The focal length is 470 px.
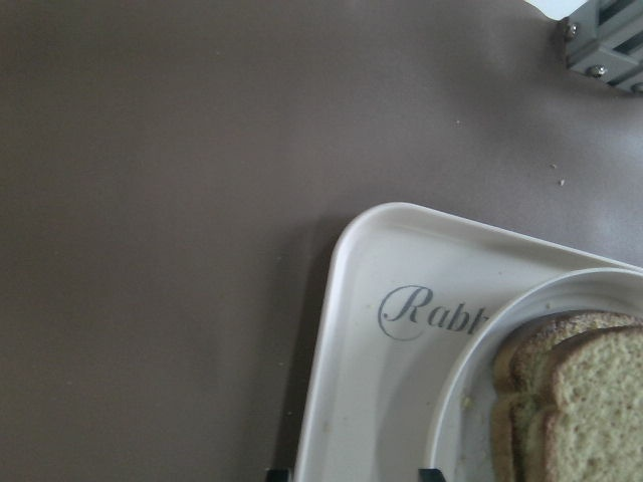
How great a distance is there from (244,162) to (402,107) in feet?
0.279

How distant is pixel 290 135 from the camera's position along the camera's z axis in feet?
0.713

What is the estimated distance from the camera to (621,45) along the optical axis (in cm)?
24.8

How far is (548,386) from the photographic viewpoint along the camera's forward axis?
0.627 feet

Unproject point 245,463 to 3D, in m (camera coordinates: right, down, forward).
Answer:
(-0.032, 0.091, 0.194)

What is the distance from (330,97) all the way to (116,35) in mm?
98

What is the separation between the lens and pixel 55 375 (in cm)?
18.0

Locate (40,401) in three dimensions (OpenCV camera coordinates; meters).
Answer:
(-0.107, 0.060, 0.178)

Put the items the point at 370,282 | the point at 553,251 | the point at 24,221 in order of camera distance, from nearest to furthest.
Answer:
the point at 24,221 < the point at 370,282 < the point at 553,251

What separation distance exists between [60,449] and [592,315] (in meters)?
0.230

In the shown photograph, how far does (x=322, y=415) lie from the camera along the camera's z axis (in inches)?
7.95

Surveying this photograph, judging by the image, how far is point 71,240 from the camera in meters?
0.187

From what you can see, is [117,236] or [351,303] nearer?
[117,236]

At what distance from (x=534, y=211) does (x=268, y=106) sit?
0.148 metres

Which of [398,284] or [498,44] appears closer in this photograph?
[398,284]

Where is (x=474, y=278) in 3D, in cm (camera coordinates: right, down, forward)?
(7.5, 1.7, 23.1)

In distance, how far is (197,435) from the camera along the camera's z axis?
0.627 feet

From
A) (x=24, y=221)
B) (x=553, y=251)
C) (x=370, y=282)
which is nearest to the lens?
(x=24, y=221)

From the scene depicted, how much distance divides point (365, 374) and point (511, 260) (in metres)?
0.096

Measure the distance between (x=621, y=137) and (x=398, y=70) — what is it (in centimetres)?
14.1

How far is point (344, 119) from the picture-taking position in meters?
0.225

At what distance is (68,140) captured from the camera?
0.629ft

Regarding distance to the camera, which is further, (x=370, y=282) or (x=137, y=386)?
(x=370, y=282)
